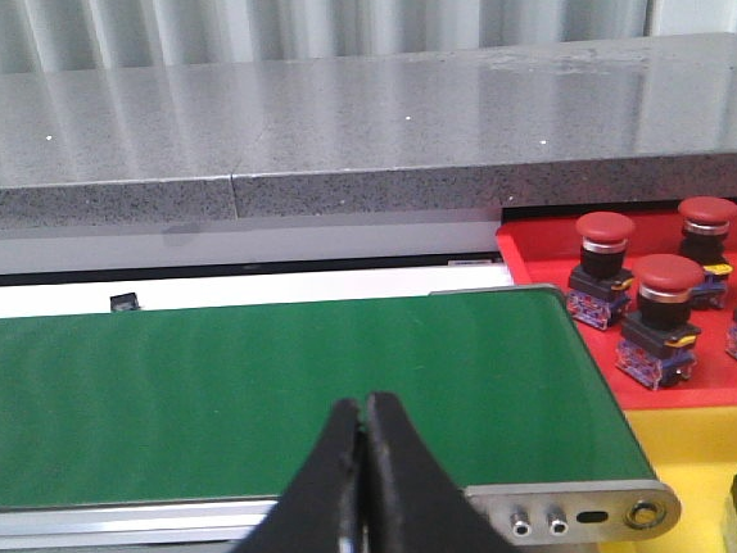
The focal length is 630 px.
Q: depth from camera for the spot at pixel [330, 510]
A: 3.0 in
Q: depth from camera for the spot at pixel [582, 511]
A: 9.6 in
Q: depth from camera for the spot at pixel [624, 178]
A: 20.0 in
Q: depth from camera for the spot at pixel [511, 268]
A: 19.1 in
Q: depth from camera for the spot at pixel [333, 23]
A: 40.4 in
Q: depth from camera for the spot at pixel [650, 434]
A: 13.4 in
